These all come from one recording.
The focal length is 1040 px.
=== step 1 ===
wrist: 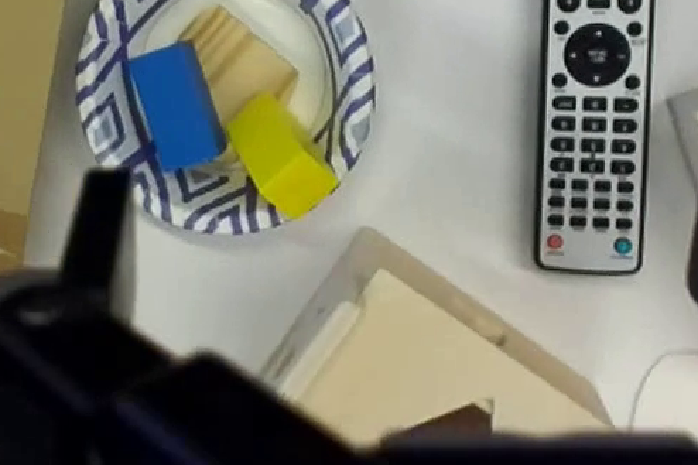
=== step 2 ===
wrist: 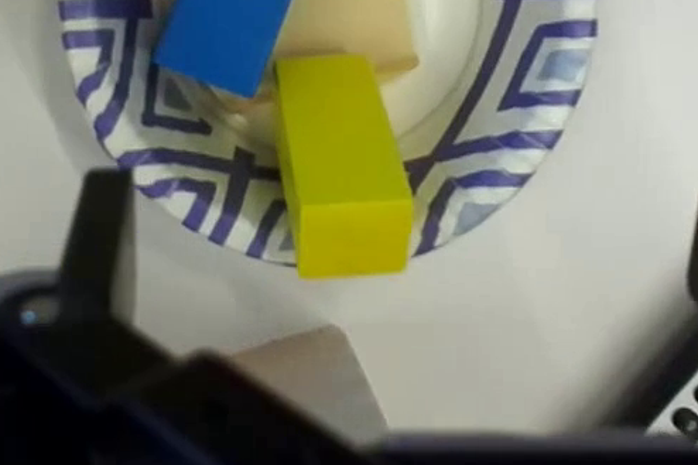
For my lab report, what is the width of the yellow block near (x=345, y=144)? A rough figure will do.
3 cm.

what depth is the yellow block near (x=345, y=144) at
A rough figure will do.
28 cm.

